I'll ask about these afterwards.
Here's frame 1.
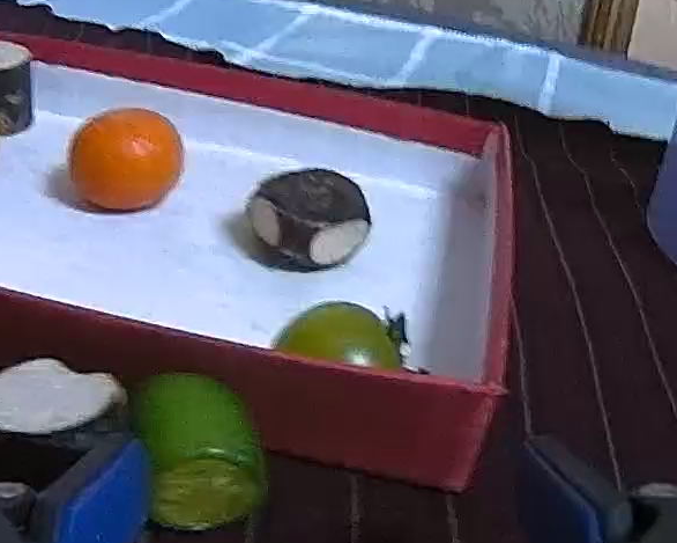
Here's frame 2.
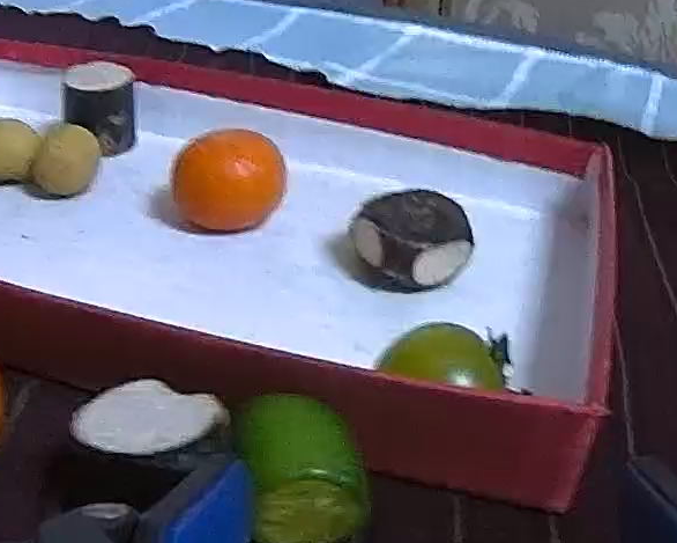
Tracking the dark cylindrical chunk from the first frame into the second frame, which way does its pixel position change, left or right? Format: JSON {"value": "right"}
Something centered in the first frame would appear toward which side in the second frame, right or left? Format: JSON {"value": "right"}
